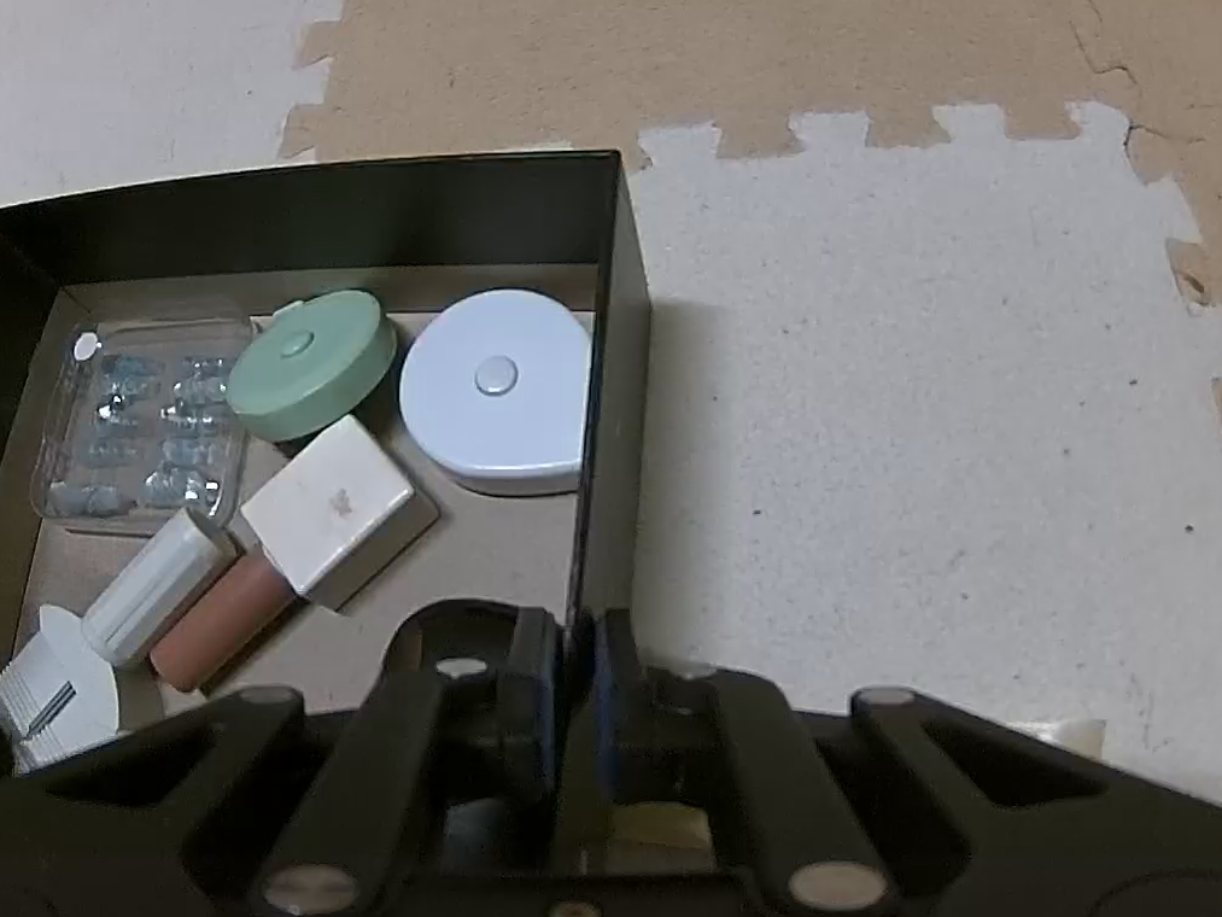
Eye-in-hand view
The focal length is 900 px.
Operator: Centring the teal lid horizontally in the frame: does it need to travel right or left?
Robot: right
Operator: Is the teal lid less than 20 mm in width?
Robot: no
